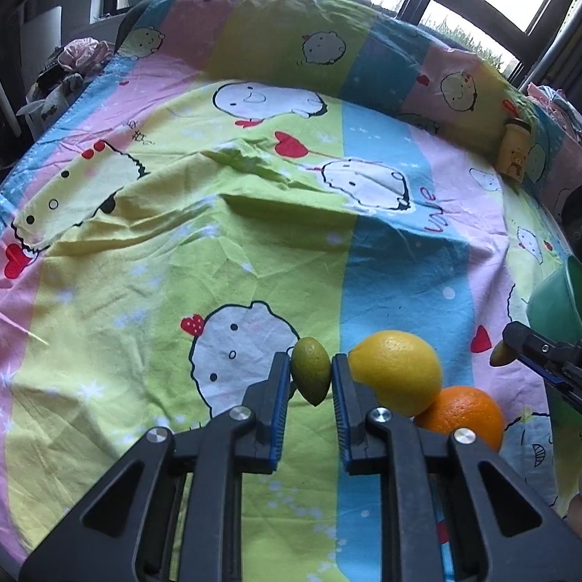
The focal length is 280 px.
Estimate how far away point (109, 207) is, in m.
0.160
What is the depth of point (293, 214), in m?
0.188
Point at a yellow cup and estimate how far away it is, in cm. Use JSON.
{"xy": [513, 151], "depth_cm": 38.8}
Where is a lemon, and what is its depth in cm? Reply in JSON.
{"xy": [395, 371], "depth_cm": 12.9}
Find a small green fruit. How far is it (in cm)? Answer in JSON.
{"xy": [310, 376], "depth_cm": 11.0}
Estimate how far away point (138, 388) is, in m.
0.113
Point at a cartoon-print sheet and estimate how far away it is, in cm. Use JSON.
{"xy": [177, 268], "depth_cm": 14.7}
